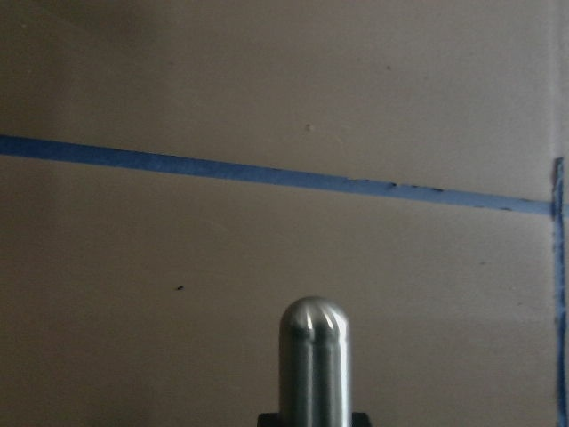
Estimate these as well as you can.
Which one is deeper in the image, the spot at (350, 213) or the spot at (71, 90)? Reply in plain English.
Between the spot at (71, 90) and the spot at (350, 213), the greater distance from the camera belongs to the spot at (350, 213).
In three-dimensional space, how far apart are the spot at (100, 305) and the spot at (554, 251)? Reply in plain English.
The spot at (100, 305) and the spot at (554, 251) are 30.3 centimetres apart.
What's the camera's distance to the spot at (76, 258)? Reply in plain English.
The spot at (76, 258) has a depth from the camera of 21.0 centimetres.
Hey, which is nearer the camera, the spot at (314, 272) or the spot at (554, 251)? Reply in plain English.
The spot at (314, 272) and the spot at (554, 251) differ in depth, and the closer of them is the spot at (314, 272).
Estimate the true distance between the spot at (76, 258) and the spot at (132, 171). Reply in plain English.
The segment joining the spot at (76, 258) and the spot at (132, 171) has a length of 5.3 centimetres.
What's the distance to the spot at (100, 305) from the camera position? Reply in plain English.
The z-distance from the camera to the spot at (100, 305) is 21.1 centimetres.
Estimate the distance between the camera and the spot at (132, 171). Reply in plain English.
The distance from the camera to the spot at (132, 171) is 22.1 centimetres.
